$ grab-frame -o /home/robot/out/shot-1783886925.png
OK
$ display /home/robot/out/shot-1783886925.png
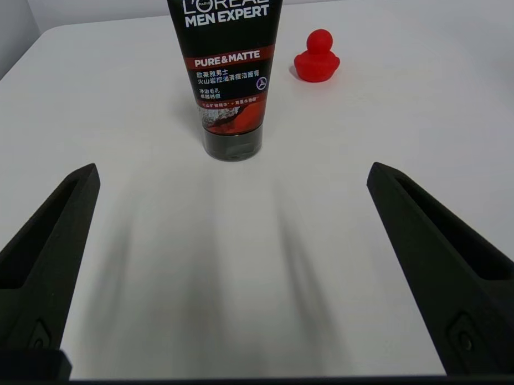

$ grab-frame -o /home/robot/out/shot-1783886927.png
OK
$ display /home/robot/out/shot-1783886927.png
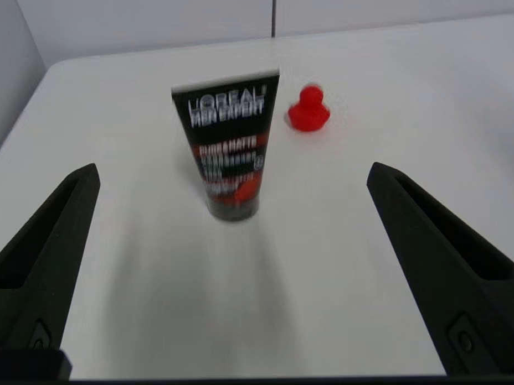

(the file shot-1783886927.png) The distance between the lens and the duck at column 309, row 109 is 395mm.
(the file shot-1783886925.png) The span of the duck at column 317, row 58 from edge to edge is 37mm.
